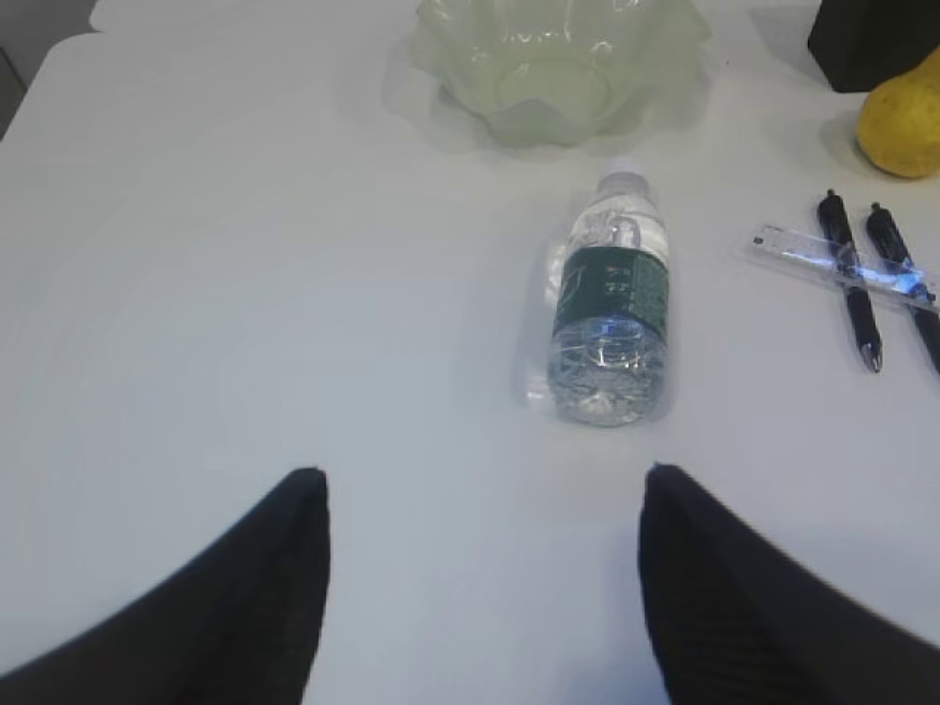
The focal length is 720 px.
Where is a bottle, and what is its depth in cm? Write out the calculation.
Pixel: (608, 337)
Edges: (559, 288), (668, 298)
Apparent size = √((668 - 559)² + (298 - 288)²) = 109 px
True size ≈ 5.7 cm
Depth = focal length × true size / apparent size = 720 × 5.7 / 109 = 37.7 cm
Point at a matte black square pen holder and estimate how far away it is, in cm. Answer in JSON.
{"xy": [867, 43], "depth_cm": 53.6}
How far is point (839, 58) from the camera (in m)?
0.561
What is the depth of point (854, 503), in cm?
35.6
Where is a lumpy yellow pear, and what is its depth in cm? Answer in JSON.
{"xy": [899, 124], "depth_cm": 47.1}
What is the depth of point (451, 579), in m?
0.338
